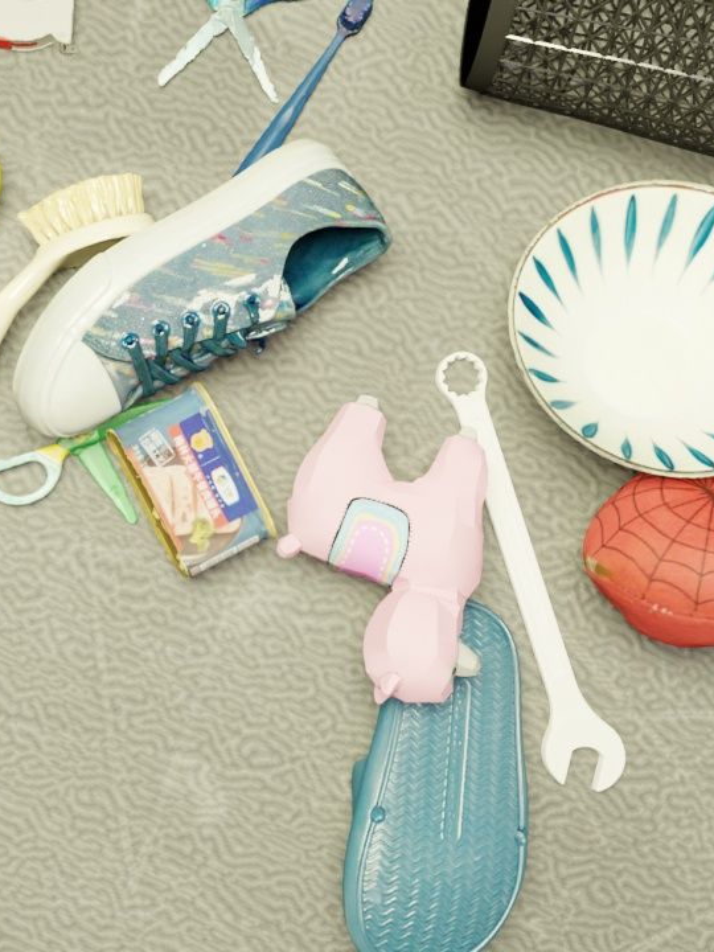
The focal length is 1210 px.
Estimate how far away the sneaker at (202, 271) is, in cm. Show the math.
Opposite edges: (14, 394), (364, 189)
Physical span across the line of sight ≈ 22.2 cm
Span in the image = sqrt((364 - 14)^2 + (394 - 189)^2) = 406 px
Distance = focal length * physical span / span in the image = 1210 * 22.2 / 406 = 66.2 cm
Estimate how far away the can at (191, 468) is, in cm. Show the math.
Opposite edges: (152, 409), (230, 557)
Physical span across the line of sight ≈ 9.5 cm
Span in the image = sqrt((230 - 152)^2 + (557 - 409)^2) = 167 px
Distance = focal length * physical span / span in the image = 1210 * 9.5 / 167 = 68.8 cm
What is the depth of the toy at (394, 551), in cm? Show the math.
Opposite edges: (373, 399), (375, 701)
Physical span across the line of sight ≈ 16.7 cm
Span in the image = sqrt((375 - 373)^2 + (701 - 399)^2) = 302 px
Distance = focal length * physical span / span in the image = 1210 * 16.7 / 302 = 66.9 cm
